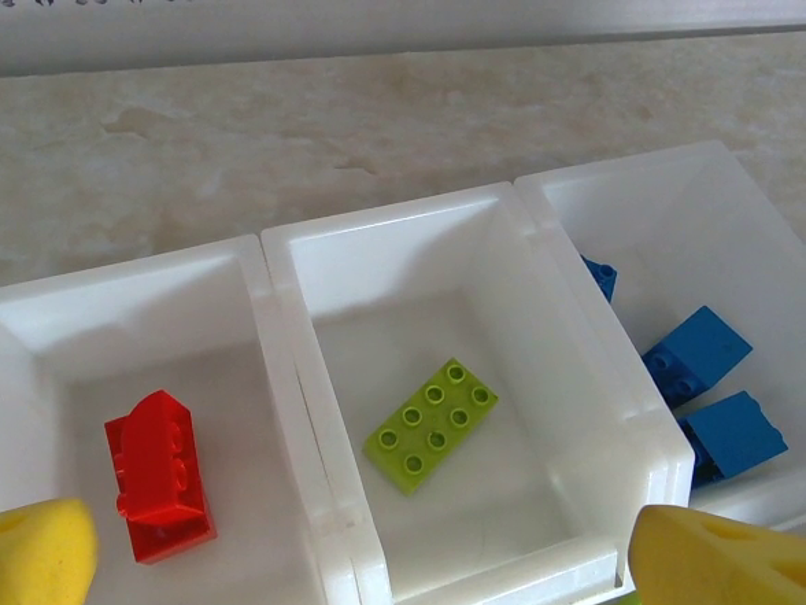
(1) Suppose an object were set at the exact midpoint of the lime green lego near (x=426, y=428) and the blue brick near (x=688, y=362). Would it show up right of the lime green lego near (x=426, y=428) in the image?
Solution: yes
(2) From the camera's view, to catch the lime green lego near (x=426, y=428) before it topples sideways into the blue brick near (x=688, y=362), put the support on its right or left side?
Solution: right
